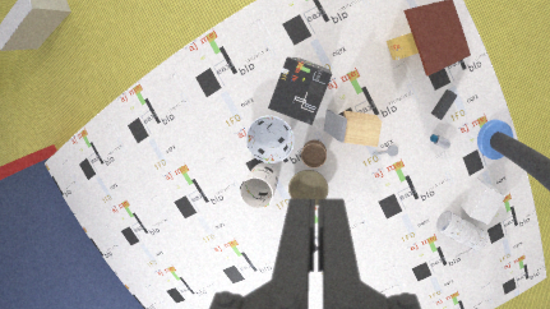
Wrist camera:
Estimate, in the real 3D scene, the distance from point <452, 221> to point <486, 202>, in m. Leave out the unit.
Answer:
0.089
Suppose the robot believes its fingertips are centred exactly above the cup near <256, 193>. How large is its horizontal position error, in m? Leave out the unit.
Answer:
0.227
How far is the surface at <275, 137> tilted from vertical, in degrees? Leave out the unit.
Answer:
90
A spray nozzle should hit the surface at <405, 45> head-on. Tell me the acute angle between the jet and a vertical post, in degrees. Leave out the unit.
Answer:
0
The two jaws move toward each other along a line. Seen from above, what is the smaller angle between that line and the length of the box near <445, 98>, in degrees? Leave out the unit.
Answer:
58
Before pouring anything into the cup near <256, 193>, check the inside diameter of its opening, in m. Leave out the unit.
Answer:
0.062
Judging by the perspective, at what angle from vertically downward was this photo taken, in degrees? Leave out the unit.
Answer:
19
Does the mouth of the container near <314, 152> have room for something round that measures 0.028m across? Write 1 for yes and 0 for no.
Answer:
1
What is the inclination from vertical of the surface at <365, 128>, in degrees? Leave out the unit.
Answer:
90
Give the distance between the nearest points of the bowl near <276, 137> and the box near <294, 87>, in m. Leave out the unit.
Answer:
0.047
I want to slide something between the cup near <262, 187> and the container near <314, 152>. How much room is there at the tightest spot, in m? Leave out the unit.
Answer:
0.064
